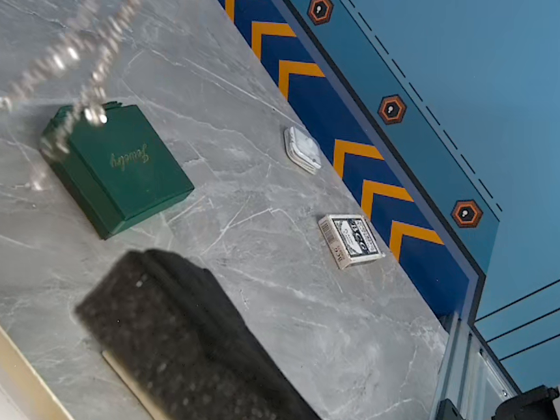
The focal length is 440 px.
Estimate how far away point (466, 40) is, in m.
0.64
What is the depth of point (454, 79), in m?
0.66
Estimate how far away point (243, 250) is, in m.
0.44
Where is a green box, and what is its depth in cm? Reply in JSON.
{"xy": [124, 178], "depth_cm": 32.4}
